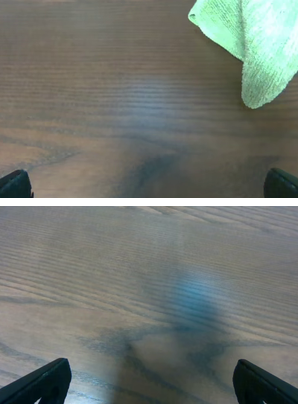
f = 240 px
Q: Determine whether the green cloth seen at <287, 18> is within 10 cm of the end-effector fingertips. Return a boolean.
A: False
